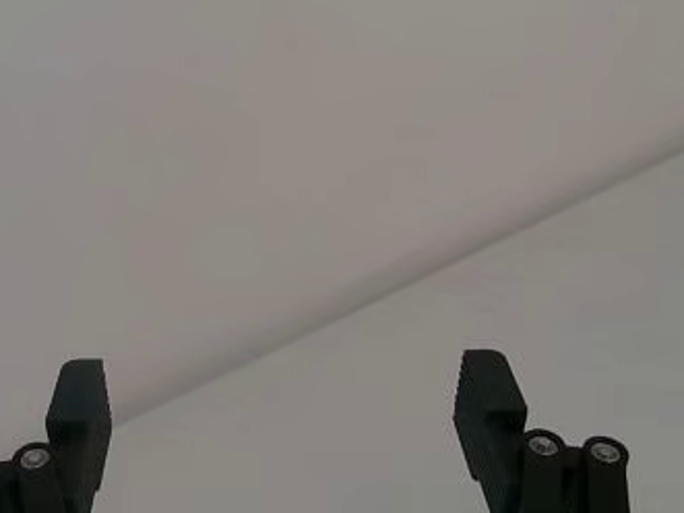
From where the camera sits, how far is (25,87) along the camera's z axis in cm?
32.5

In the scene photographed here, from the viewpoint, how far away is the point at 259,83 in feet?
1.266

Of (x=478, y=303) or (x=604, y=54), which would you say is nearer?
(x=478, y=303)

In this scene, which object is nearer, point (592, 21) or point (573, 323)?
point (573, 323)

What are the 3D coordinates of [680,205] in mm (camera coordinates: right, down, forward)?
(185, -27, 467)

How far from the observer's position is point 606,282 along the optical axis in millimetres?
402

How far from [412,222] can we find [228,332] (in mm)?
124

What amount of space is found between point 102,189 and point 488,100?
230mm

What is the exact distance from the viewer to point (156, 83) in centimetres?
35.6

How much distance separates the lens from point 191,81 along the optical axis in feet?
1.198

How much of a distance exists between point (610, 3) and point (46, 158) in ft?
1.139

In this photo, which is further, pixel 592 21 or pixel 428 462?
pixel 592 21

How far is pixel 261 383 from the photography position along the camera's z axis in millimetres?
366

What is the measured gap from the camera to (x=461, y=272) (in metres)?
0.428

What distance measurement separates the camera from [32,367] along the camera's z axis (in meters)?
0.368

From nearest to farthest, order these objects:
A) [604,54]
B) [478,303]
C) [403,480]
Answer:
[403,480] → [478,303] → [604,54]

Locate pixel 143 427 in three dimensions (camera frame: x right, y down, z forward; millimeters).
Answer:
(-88, 75, 350)

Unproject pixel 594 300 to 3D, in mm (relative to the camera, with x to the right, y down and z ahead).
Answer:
(115, 21, 387)

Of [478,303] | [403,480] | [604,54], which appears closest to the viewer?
[403,480]

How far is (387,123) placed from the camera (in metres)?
0.438

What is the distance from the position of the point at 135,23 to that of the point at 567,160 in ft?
0.975

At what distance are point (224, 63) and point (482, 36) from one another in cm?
15.7

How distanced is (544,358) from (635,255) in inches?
4.03
